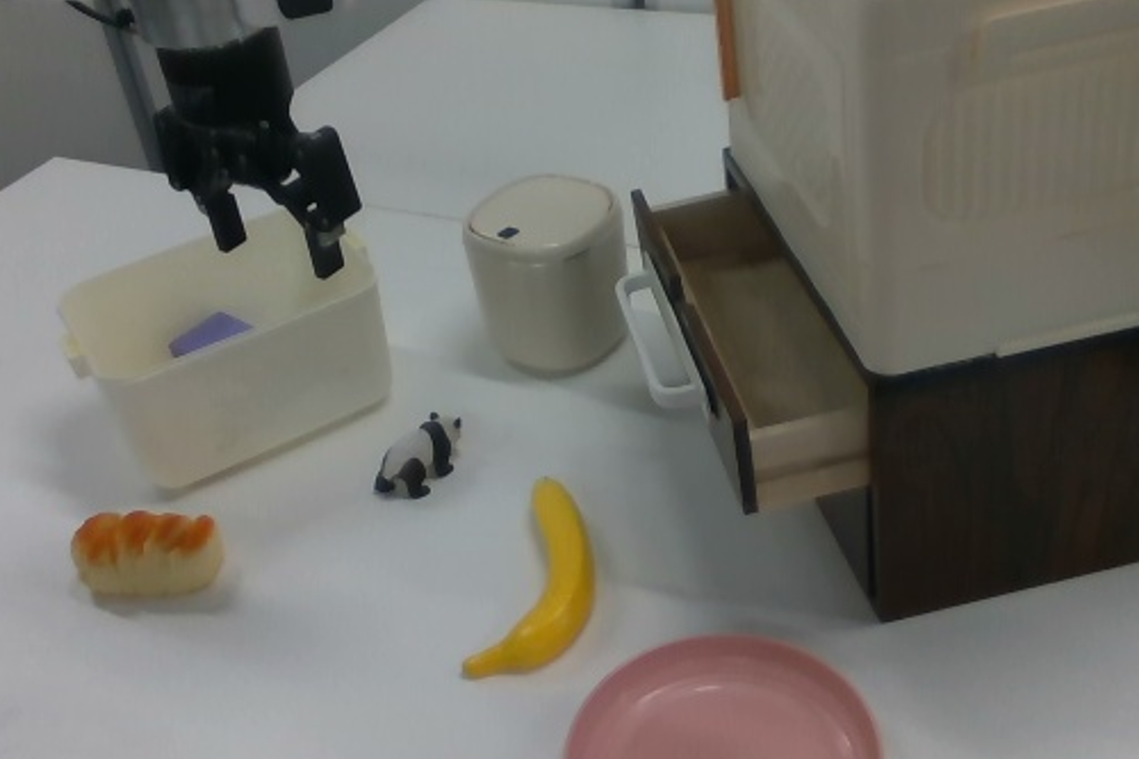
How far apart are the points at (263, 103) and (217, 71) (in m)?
0.04
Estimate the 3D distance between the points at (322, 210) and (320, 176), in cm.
2.4
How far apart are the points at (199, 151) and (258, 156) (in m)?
0.09
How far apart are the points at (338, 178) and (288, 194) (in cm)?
3.6
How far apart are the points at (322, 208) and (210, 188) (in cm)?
10.0
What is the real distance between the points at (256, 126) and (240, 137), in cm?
2.1
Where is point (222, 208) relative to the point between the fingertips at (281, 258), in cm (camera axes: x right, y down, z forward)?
-4.1, -3.4, 0.4
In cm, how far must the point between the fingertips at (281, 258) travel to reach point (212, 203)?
5.9
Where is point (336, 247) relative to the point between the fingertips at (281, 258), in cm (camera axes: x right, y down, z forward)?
4.4, -0.6, -3.9
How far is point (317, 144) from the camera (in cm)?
84.9
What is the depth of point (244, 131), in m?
0.87
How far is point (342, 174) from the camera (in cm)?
86.8
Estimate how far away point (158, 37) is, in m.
0.81
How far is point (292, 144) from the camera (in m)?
0.86
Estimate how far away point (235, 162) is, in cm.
89.0
